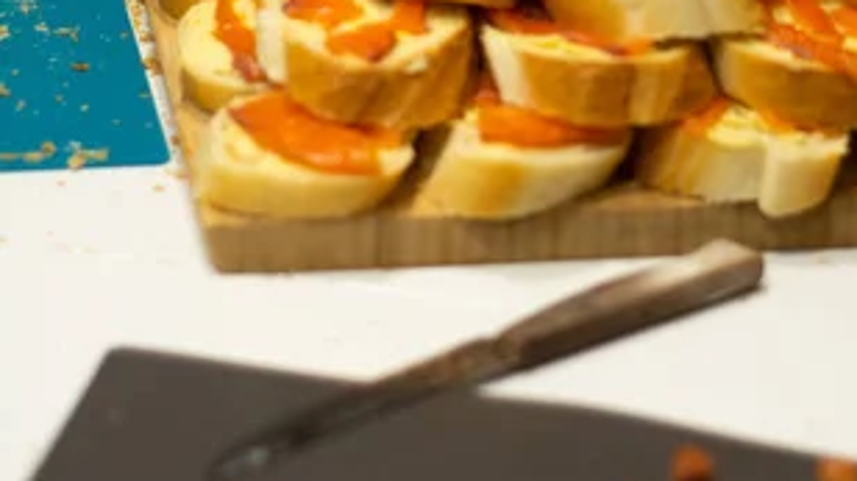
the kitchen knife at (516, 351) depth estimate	107.5 cm
